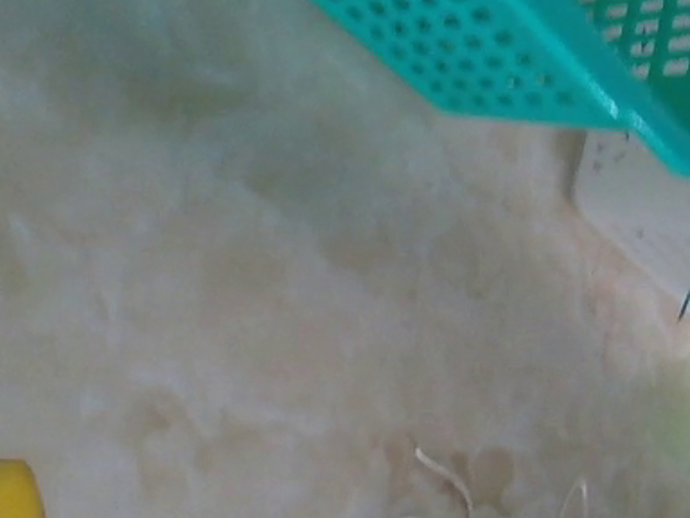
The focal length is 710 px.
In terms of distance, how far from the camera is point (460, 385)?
11.29 inches

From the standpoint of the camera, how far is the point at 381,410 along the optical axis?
0.261 meters

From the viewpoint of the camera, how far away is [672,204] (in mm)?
279

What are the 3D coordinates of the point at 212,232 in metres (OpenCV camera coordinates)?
(-0.041, -0.008, 0.223)

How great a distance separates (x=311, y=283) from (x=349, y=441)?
58 millimetres

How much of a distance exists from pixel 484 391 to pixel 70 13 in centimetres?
20.7

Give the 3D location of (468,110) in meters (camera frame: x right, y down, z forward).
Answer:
(0.047, -0.056, 0.266)

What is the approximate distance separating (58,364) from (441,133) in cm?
17.0

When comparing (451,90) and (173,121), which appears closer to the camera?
(173,121)

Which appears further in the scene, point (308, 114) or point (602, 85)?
point (308, 114)

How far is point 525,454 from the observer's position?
0.309m

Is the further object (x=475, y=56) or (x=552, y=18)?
(x=475, y=56)

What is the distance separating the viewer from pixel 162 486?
0.685 feet

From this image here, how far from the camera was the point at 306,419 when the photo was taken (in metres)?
0.240

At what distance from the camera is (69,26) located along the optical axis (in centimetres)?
20.0

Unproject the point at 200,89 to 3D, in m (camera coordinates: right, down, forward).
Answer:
(-0.045, -0.053, 0.223)

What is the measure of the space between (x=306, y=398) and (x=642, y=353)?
0.219 meters

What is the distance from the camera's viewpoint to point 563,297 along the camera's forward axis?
334mm

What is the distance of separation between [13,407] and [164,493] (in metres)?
0.050

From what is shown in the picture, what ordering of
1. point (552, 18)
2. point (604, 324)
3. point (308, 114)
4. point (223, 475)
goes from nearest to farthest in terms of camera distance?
point (552, 18)
point (223, 475)
point (308, 114)
point (604, 324)

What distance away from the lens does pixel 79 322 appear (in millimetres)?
197

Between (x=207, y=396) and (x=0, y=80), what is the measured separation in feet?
0.346

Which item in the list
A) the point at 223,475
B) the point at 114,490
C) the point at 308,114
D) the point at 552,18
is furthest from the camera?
the point at 308,114
